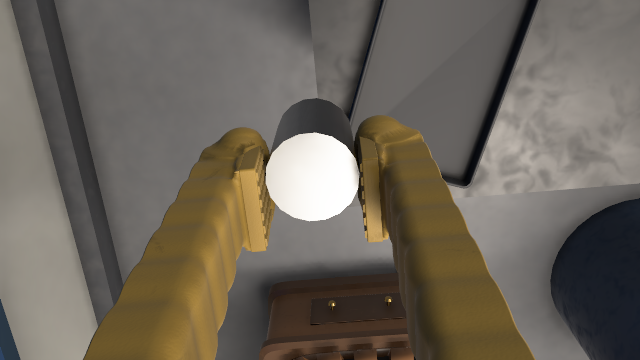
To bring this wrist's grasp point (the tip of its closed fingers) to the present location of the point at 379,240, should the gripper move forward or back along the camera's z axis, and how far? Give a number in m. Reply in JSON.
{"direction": "back", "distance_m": 0.028}

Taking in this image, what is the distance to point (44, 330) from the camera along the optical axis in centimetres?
134.3

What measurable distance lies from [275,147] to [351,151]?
2.9 cm

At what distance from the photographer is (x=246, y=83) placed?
146.7cm

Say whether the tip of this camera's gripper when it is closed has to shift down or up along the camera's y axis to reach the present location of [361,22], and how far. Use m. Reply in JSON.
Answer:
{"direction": "up", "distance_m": 0.150}

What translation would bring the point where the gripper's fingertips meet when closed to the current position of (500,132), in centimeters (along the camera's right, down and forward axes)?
(18.9, -4.6, 35.4)

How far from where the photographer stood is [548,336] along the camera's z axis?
1726 mm

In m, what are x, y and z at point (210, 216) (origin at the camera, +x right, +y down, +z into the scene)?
(-0.032, 0.011, 0.167)

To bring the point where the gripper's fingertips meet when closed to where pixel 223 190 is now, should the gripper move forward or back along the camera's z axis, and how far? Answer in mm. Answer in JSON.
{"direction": "back", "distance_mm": 47}

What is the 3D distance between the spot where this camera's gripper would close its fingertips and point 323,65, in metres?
0.350

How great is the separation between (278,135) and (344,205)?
0.133 ft

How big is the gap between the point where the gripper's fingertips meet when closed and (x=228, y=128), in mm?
1305

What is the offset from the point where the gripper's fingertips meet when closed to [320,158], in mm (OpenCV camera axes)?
(3, -5, -20)

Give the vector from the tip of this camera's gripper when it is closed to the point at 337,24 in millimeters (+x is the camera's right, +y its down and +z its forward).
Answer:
(19, -148, 318)

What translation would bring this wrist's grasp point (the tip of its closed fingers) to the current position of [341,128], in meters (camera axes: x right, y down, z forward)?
(0.011, -0.018, -0.001)

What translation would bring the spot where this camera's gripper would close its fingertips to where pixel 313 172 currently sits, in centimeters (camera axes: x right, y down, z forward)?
(0.0, 0.0, -1.8)

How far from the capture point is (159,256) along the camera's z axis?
0.145 metres

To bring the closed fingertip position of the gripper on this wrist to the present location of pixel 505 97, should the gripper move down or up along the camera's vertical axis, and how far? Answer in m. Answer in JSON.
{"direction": "up", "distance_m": 0.081}

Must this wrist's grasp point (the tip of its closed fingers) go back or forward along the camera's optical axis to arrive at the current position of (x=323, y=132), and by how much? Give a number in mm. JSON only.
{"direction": "back", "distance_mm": 20}

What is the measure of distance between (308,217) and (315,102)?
2.42 inches
